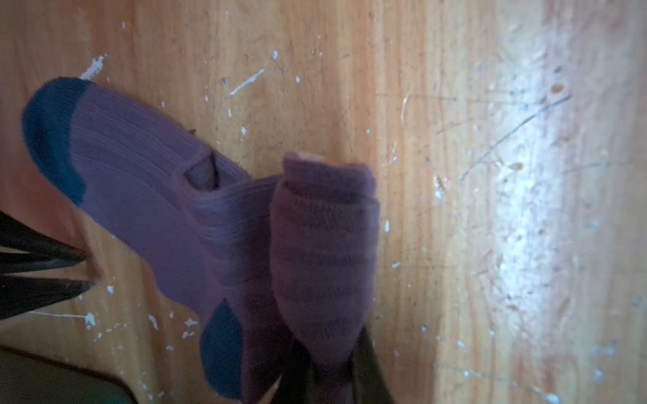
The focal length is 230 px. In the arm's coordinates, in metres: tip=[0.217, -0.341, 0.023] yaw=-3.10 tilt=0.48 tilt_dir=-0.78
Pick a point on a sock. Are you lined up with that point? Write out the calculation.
Sock: pixel (109, 150)
Going straight down, the gripper lands at: (334, 308)
Gap right in the picture ≈ -0.135 m
Gap up in the picture ≈ 0.070 m
Picture right, in the arm's axes = (cos(yaw), sin(yaw)) = (cos(-3.10), sin(-3.10)) = (-0.999, -0.042)
Picture up, in the arm's axes = (-sin(yaw), cos(yaw)) = (0.042, -0.999)
Move = gap right × picture right + gap up × picture up = -0.135 × (-0.999, -0.042) + 0.070 × (0.042, -0.999) = (0.138, -0.064) m
Goal = tip + move = (0.217, -0.341) + (0.138, -0.064) = (0.355, -0.405) m
Length of the move = √(0.138² + (-0.064)²) = 0.152 m
Lined up (within 0.02 m)? 0.152 ≥ 0.02, so no
